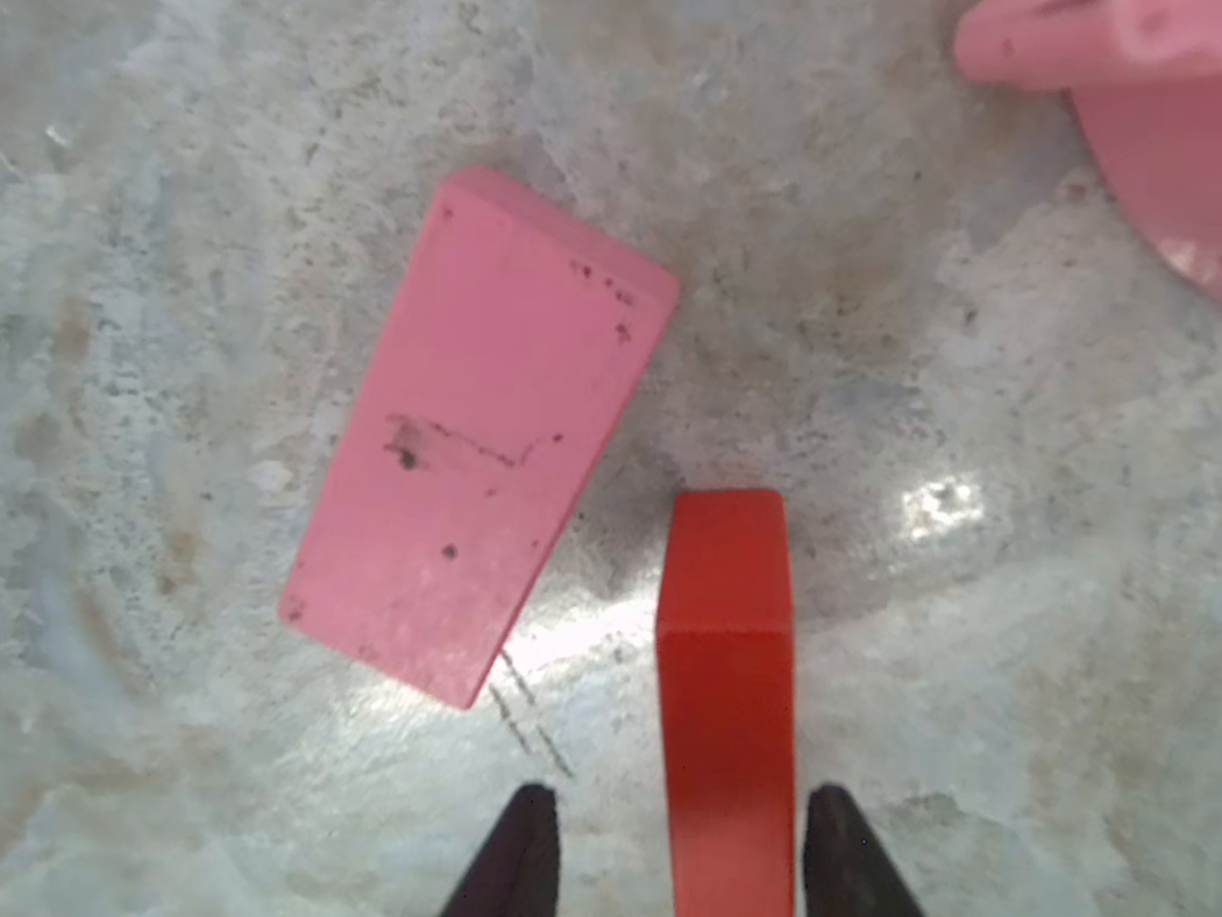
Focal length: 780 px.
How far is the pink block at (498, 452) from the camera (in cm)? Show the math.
Real size ≈ 2.9 cm
Edge pixels: (364, 385), (578, 492)
Size in pixels = √((578 - 364)² + (492 - 385)²) = 239 px
Depth = focal length · real size / size in pixels = 780 · 2.9 / 239 = 9.5 cm
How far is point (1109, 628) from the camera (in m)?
0.115
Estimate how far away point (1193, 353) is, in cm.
10.2
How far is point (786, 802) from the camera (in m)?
0.086
